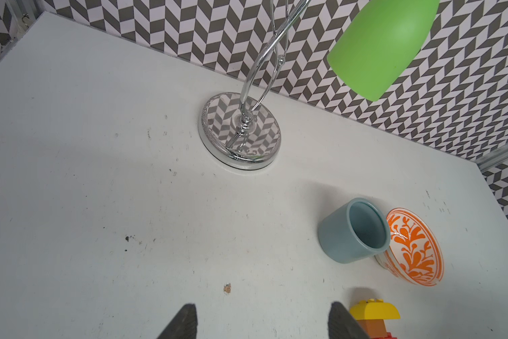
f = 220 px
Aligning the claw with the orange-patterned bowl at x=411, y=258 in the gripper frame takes 0.27 metres to the right and 0.20 metres down.
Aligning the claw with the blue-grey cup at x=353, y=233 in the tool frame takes 0.13 metres to the right and 0.10 metres down.
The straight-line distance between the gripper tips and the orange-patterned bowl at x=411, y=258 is 0.41 metres.
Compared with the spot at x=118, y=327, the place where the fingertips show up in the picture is higher.
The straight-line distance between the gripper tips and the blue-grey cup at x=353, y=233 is 0.24 metres.
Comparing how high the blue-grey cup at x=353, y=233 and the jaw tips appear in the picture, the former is higher.
